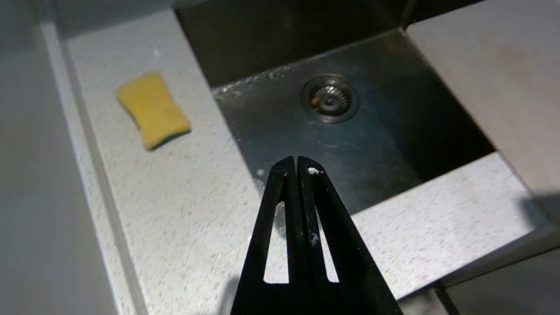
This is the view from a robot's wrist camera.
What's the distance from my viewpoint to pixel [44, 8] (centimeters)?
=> I'd say 55 cm.
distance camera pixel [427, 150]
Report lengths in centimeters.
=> That's 72 cm.
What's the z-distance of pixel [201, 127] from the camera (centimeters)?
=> It's roughly 47 cm from the lens.
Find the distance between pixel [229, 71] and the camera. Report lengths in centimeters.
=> The depth is 75 cm.
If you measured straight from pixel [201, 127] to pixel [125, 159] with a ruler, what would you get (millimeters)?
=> The distance is about 99 mm.
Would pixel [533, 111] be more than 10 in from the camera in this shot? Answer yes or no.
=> yes
